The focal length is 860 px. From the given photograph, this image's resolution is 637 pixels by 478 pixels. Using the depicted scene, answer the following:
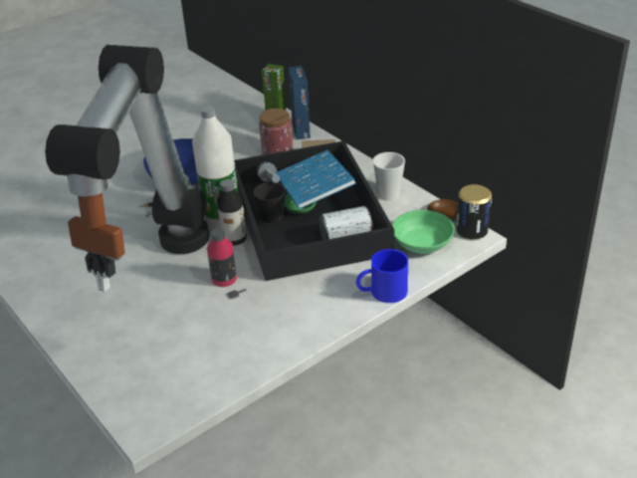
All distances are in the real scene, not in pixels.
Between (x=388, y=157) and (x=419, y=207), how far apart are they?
146 mm

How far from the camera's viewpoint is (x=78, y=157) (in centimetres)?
145.7

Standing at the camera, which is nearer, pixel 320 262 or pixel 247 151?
pixel 320 262

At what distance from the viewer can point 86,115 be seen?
1.52 m

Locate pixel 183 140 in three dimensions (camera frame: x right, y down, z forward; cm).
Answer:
(-35.9, -26.1, 228.7)

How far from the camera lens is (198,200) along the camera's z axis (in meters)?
1.96

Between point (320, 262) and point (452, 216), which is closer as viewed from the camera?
point (320, 262)

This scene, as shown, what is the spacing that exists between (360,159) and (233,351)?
756 millimetres

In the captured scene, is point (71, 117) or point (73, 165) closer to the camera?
point (73, 165)

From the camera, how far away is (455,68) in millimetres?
2365

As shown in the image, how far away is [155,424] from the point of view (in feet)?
5.22

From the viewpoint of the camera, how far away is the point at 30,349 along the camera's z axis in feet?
9.28

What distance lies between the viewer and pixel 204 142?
1909 millimetres

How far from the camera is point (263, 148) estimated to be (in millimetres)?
2281

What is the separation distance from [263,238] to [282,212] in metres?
0.09

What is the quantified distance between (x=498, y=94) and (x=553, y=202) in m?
0.32

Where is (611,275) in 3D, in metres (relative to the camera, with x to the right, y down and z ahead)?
(1.023, 0.127, 2.995)
